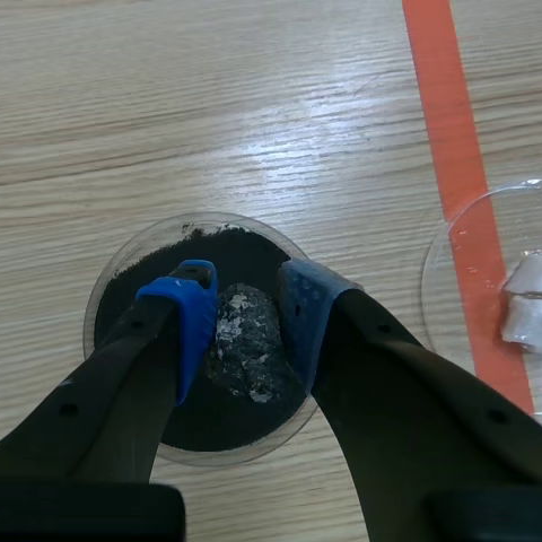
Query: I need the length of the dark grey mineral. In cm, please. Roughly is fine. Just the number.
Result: 4
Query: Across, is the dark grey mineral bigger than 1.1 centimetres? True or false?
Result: true
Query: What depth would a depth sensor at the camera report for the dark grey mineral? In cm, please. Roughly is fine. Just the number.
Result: 14
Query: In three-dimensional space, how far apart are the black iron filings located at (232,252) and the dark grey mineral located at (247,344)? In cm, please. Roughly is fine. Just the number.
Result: 5
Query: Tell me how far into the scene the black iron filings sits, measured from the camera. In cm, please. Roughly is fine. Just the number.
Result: 17
